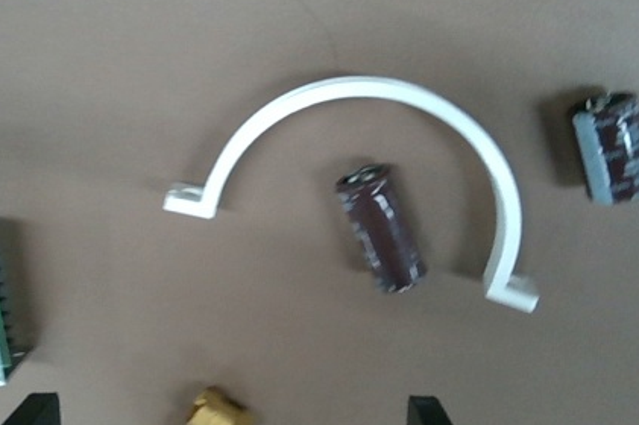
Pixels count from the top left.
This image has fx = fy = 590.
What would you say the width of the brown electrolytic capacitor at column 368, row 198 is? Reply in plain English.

Roughly 25 millimetres.

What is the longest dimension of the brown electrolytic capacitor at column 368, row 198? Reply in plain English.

Approximately 67 millimetres.

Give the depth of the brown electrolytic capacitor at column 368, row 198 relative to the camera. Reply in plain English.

I'd estimate 295 millimetres.

